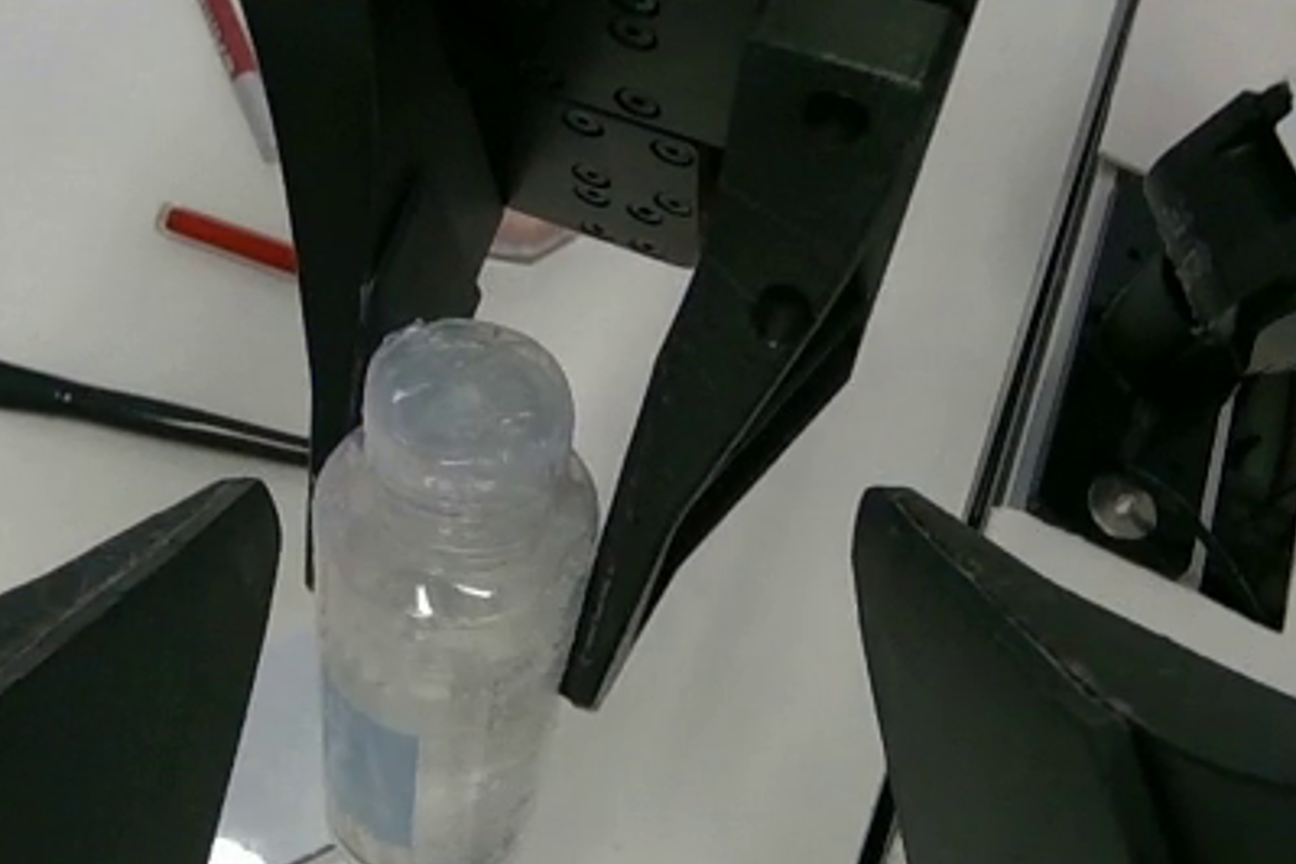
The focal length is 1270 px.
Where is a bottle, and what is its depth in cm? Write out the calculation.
Position in the image: (453, 505)
Edge pixels: (319, 610), (576, 610)
Size in the image = 576 − 319 = 257 px
Actual size ≈ 3.6 cm
Depth = focal length × actual size ÷ size in the image = 1270 × 3.6 ÷ 257 = 17.8 cm
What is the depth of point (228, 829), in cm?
39.9
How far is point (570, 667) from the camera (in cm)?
19.4
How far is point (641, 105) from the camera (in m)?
0.181
